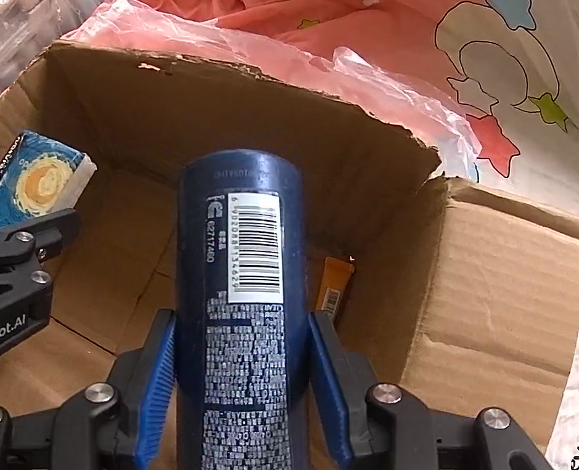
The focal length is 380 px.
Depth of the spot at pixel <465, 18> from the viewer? about 38.1 centimeters
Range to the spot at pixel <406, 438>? about 6.5 centimeters
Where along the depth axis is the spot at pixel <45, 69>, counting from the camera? about 18.7 centimeters
